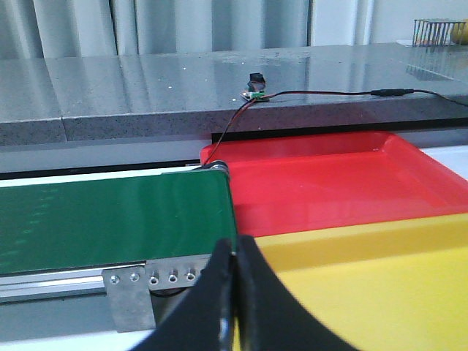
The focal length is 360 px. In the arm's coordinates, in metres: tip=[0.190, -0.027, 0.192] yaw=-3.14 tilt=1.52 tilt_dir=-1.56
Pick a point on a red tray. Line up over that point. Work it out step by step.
Red tray: pixel (328, 183)
Going straight down, the gripper lands: below the picture
Offset right in the picture ≈ 0.124 m
Offset up in the picture ≈ 0.381 m
Picture right, in the arm's axes = (cos(yaw), sin(yaw)) = (cos(-3.14), sin(-3.14)) = (-1.000, -0.002)
Picture up, in the arm's axes = (-sin(yaw), cos(yaw)) = (0.002, -1.000)
Move = offset right * picture right + offset up * picture up = 0.124 * (-1.000, -0.002) + 0.381 * (0.002, -1.000) = (-0.123, -0.381) m
Goal = tip + move = (0.190, -0.027) + (-0.123, -0.381) = (0.067, -0.408) m
Length of the move = sqrt((-0.123)^2 + (-0.381)^2) = 0.400 m
Already lined up (within 0.02 m)? 0.400 >= 0.02, so no
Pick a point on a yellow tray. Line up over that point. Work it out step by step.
Yellow tray: pixel (366, 292)
Going straight down, the gripper lands: below the picture
Offset right in the picture ≈ 0.109 m
Offset up in the picture ≈ 0.169 m
Picture right, in the arm's axes = (cos(yaw), sin(yaw)) = (cos(-3.14), sin(-3.14)) = (-1.000, -0.002)
Picture up, in the arm's axes = (-sin(yaw), cos(yaw)) = (0.002, -1.000)
Move = offset right * picture right + offset up * picture up = 0.109 * (-1.000, -0.002) + 0.169 * (0.002, -1.000) = (-0.109, -0.169) m
Goal = tip + move = (0.190, -0.027) + (-0.109, -0.169) = (0.081, -0.196) m
Length of the move = sqrt((-0.109)^2 + (-0.169)^2) = 0.201 m
Already lined up (within 0.02 m)? 0.201 >= 0.02, so no
